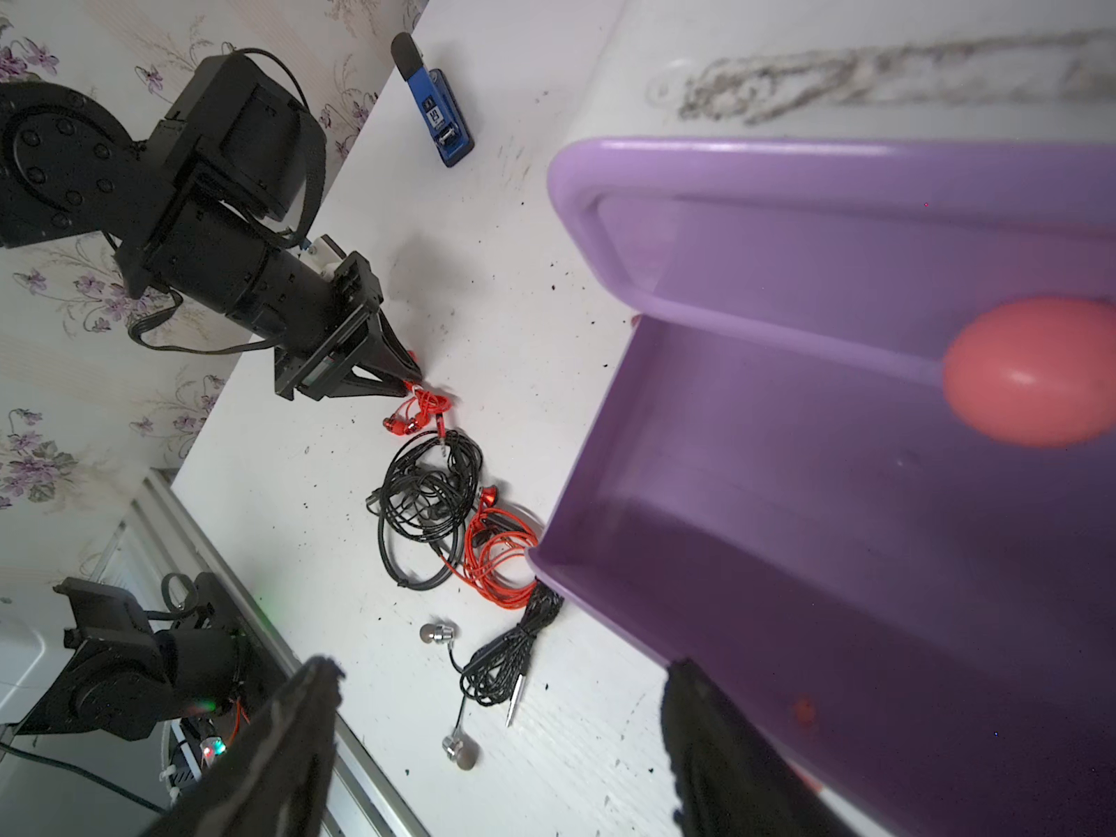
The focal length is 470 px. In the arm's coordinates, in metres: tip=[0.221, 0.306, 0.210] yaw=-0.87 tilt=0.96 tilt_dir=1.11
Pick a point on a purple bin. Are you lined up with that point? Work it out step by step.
Purple bin: pixel (901, 577)
Spot straight below the gripper: (675, 648)
Error right in the picture ≈ 0.091 m
Error up in the picture ≈ 0.026 m
Picture right, in the arm's axes = (cos(yaw), sin(yaw)) = (cos(-0.87), sin(-0.87)) = (0.645, -0.764)
Picture up, in the arm's axes = (-sin(yaw), cos(yaw)) = (0.764, 0.645)
Move = error right * picture right + error up * picture up = 0.091 * (0.645, -0.764) + 0.026 * (0.764, 0.645) = (0.079, -0.053) m
New position = tip + move = (0.221, 0.306) + (0.079, -0.053) = (0.300, 0.253) m
Length of the move = sqrt(0.079^2 + (-0.053)^2) = 0.095 m
Lined up (within 0.02 m)? 0.095 >= 0.02, so no
